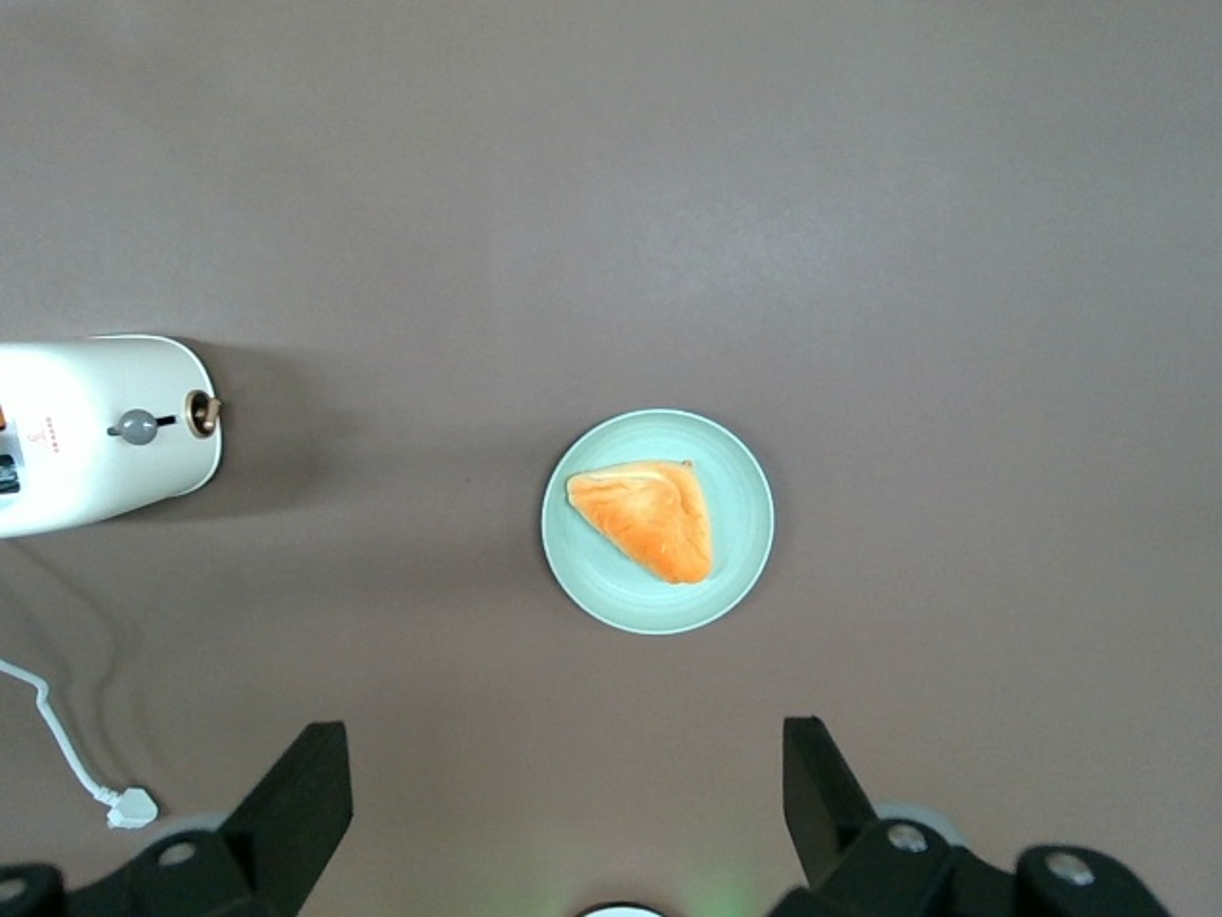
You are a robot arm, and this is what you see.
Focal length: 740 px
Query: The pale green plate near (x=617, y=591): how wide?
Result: 19.9 cm
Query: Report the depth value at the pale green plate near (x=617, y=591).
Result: 65.4 cm
